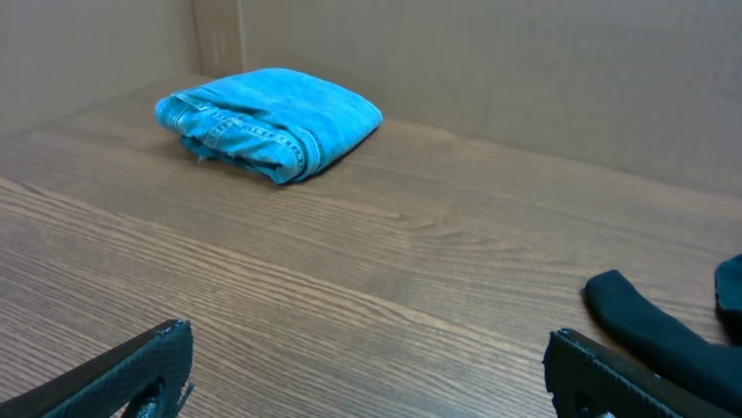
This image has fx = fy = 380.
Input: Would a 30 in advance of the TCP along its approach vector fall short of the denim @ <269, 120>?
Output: no
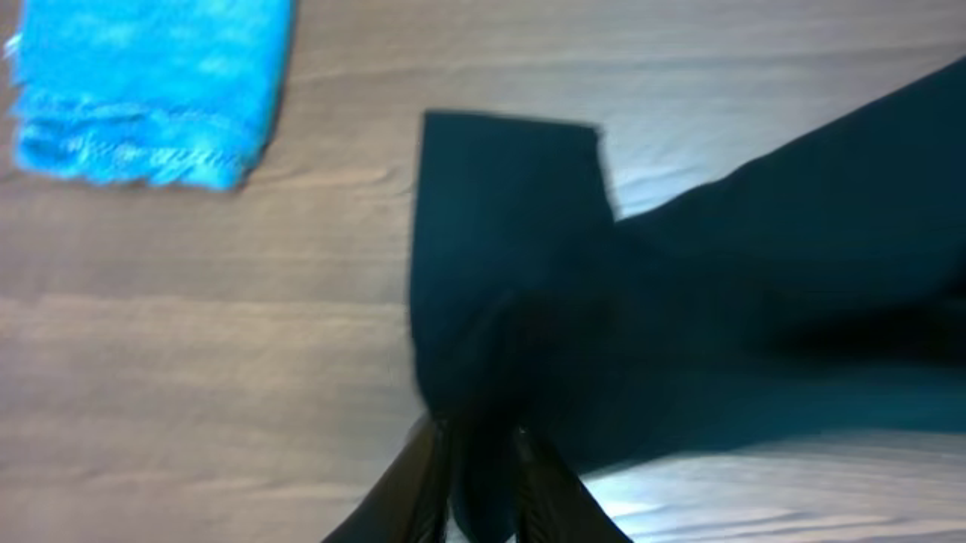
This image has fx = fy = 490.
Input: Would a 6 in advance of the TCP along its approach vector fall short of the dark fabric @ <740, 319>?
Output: yes
